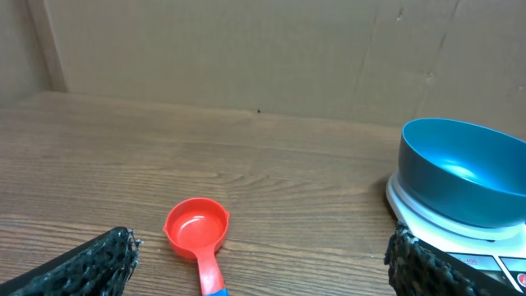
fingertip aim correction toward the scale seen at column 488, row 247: Right 24.3cm, then down 15.0cm
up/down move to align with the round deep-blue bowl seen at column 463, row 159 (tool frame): Down 10.9cm
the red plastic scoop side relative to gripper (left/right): Left
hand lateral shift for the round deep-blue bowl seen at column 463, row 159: Right 28.6cm
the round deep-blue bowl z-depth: 38.0cm
